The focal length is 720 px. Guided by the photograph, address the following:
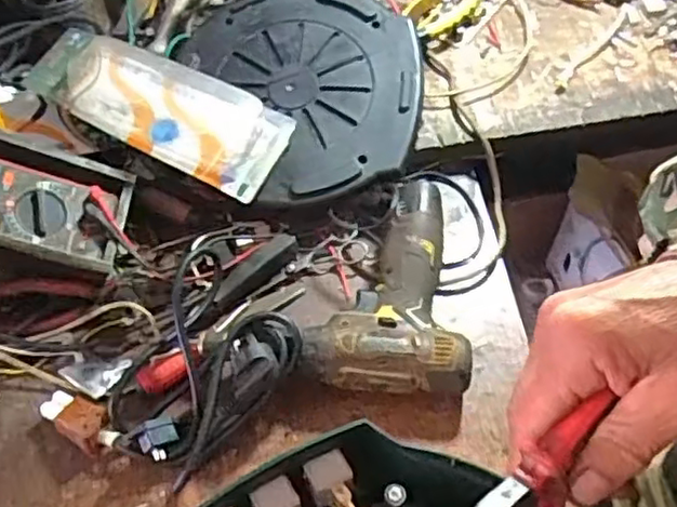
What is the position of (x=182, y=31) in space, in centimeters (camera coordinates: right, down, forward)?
(-16.3, -23.1, 73.9)

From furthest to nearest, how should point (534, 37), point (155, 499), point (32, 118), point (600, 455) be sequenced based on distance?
point (534, 37) → point (32, 118) → point (155, 499) → point (600, 455)

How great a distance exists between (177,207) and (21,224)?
0.149m

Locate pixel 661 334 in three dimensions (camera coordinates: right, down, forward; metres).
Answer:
(0.123, 0.031, 0.286)

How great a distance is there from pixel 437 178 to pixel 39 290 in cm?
38.6

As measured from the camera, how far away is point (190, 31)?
733mm

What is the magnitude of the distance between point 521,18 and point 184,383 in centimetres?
54.3

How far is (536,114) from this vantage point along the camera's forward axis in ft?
2.369

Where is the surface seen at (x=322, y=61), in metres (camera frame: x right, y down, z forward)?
(-0.016, -0.188, 0.703)

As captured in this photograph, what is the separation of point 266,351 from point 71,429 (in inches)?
6.47

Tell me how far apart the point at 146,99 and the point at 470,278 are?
1.127 feet

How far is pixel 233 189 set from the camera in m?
0.640

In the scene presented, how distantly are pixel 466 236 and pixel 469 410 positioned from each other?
6.75 inches

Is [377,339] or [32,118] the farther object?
[32,118]

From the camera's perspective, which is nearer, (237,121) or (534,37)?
(237,121)

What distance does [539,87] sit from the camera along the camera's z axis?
2.449 ft

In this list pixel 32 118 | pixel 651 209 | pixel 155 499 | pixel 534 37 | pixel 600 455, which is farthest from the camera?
pixel 534 37

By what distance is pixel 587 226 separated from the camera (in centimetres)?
131.9

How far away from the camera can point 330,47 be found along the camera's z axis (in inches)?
27.94

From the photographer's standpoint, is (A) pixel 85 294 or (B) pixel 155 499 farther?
(A) pixel 85 294

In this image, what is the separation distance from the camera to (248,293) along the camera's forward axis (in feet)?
2.085

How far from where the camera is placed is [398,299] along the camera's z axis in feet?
1.959

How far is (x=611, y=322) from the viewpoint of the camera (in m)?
0.288
